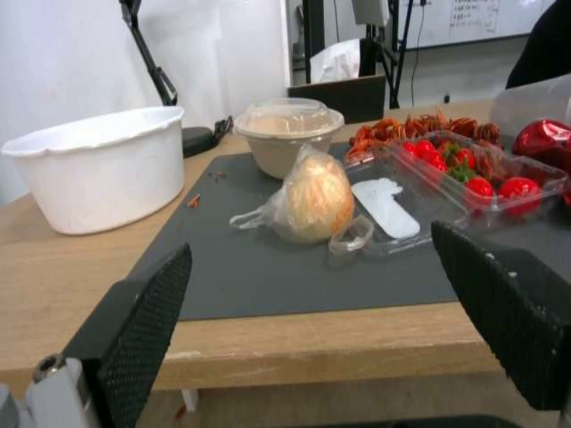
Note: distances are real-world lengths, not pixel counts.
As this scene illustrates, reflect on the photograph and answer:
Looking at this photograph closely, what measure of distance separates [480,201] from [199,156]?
51.3 centimetres

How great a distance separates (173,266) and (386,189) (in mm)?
302

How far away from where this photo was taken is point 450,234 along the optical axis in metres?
0.103

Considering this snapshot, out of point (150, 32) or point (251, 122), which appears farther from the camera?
point (150, 32)

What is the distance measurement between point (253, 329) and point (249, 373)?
0.079ft

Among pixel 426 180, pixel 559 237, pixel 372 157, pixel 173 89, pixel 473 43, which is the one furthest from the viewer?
pixel 473 43

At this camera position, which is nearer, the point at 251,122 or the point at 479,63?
the point at 251,122

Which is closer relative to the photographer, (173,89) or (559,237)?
(559,237)

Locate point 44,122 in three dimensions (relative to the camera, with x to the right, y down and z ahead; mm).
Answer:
(-680, -206, 804)

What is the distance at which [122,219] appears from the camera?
37.8 cm

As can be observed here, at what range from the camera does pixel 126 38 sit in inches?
28.85

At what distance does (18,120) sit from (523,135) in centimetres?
114.3

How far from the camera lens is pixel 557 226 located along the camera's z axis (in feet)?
0.873

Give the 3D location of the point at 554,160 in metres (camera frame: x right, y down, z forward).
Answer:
(0.283, -0.046, 0.301)

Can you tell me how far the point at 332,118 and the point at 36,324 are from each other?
392 mm

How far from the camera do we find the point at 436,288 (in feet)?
0.730

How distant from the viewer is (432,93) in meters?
2.622

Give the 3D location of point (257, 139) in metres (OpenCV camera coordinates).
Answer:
(-0.038, -0.082, 0.397)

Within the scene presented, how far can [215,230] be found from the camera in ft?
1.126

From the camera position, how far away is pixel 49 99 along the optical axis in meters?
0.784

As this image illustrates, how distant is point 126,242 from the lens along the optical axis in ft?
1.153

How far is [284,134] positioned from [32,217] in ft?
1.340

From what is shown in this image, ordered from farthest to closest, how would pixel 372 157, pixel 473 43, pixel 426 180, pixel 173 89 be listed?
pixel 473 43 > pixel 173 89 > pixel 372 157 > pixel 426 180
